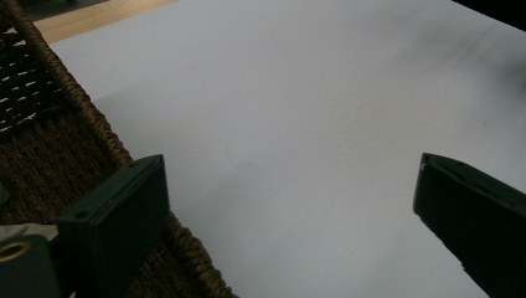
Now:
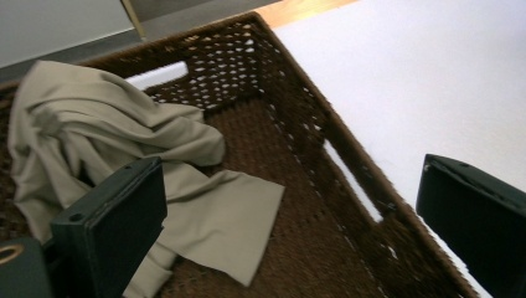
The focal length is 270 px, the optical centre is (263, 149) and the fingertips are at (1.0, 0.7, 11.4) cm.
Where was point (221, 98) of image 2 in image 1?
[6, 120]
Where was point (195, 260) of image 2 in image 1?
out of view
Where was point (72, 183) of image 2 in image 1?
out of view
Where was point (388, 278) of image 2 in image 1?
out of view
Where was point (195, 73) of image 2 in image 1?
out of view
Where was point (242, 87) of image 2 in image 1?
[37, 99]
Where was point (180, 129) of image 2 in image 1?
out of view
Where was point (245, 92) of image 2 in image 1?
[50, 106]
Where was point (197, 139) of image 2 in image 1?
out of view
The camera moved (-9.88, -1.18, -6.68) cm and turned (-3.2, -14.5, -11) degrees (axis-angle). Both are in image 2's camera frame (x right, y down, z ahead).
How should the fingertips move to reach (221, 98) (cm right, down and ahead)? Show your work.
Match in image 1: (6, 120)
Lens distortion: small
Without the rotation = (6, 120) rotated by (3.2, 14.5, 11) degrees = (120, 76)
Shift in x = 120 − 221 = -101 px
Pixels from centre = 120 − 263 = -143 px
Depth = (focal length × move right − pixels from centre × move ahead) ÷ shift = (270 × (-9.88) − (-143) × (-6.68)) ÷ (-101) = (-2667.6 − 955.24) ÷ (-101) = -3622.84 ÷ (-101) = 35.9 cm
Right of the camera = (x − centre x) × depth ÷ focal length = (221 − 263) × 35.9 ÷ 270 = -5.6 cm
Down from the camera = (y − centre y) × depth ÷ focal length = (98 − 149) × 35.9 ÷ 270 = -6.8 cm
Offset = (right, down, depth) − fingertips = (-5.6, -6.8, 35.9) − (1.0, 0.7, 11.4) = (-6.6, -7.5, 24.5) cm
Between the fingers? no
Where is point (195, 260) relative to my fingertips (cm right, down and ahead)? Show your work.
Match in image 1: out of view, so can't triangulate
Depth ≈ 25.1 cm
Right of the camera = (x − centre x) × depth ÷ focal length = (195 − 263) × 25.1 ÷ 270 = -6.3 cm
Down from the camera = (y − centre y) × depth ÷ focal length = (260 − 149) × 25.1 ÷ 270 = 10.3 cm
Offset = (right, down, depth) − fingertips = (-6.3, 10.3, 25.1) − (1.0, 0.7, 11.4) = (-7.3, 9.6, 13.7) cm
Between the fingers? no
